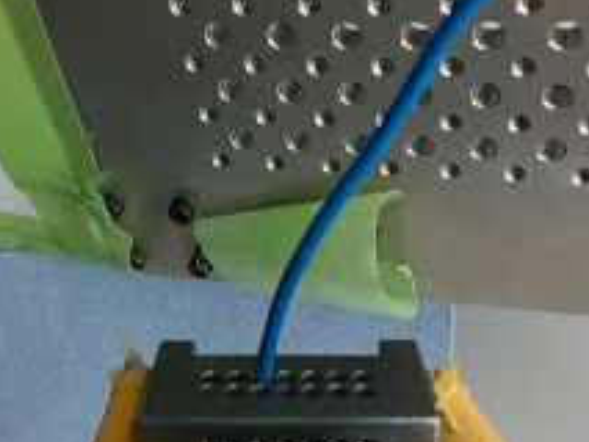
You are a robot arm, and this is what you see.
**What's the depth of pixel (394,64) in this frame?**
255 mm

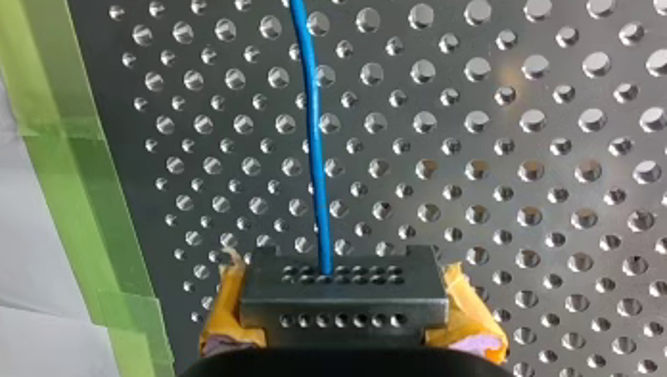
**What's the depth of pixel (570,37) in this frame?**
202 mm

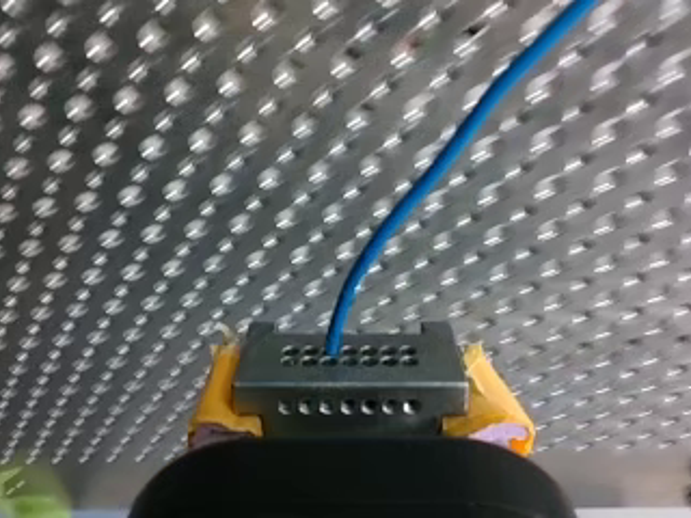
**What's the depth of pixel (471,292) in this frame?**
279 mm

